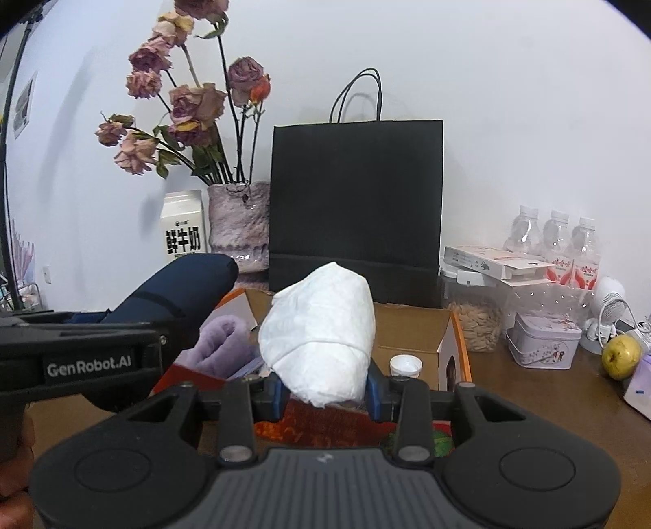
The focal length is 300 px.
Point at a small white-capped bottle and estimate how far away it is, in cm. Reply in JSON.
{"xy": [405, 365], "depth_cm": 36.1}
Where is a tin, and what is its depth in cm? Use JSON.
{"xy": [543, 340], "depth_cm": 34.4}
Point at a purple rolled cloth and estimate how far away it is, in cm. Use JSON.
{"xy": [222, 340], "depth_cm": 33.7}
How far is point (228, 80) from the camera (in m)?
0.32
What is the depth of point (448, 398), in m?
0.09
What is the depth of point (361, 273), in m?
0.42
